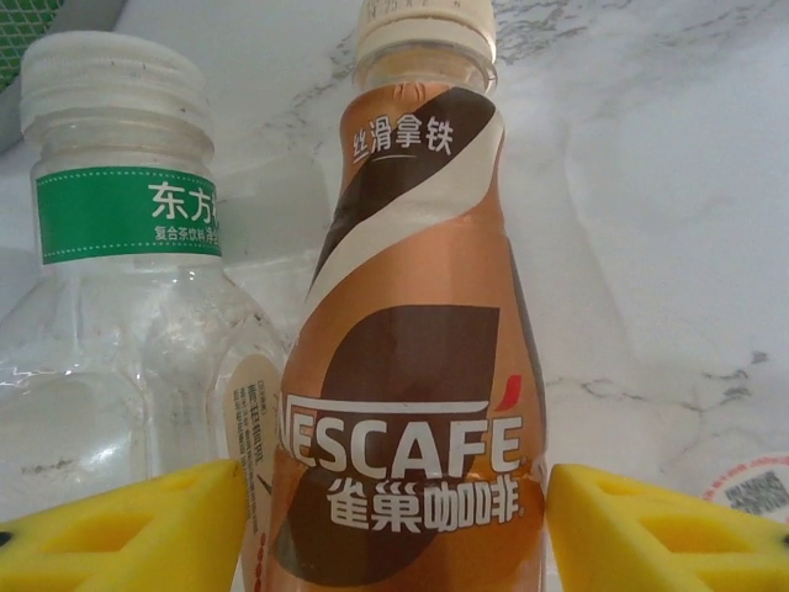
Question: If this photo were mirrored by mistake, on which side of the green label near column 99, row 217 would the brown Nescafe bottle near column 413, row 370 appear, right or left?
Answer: left

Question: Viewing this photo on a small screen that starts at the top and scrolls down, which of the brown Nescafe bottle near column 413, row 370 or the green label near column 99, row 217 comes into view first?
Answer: the green label

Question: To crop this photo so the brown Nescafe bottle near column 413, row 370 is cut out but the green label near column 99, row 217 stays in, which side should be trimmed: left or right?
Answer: right

